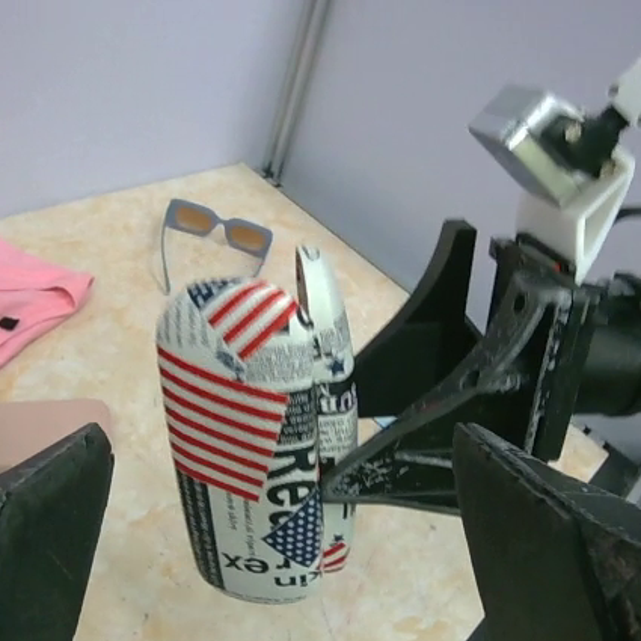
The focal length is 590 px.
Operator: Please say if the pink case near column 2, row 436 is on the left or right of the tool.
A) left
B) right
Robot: A) left
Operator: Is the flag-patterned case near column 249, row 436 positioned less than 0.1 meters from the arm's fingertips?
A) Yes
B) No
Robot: A) Yes
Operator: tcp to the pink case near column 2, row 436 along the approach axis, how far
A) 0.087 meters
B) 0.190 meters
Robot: B) 0.190 meters
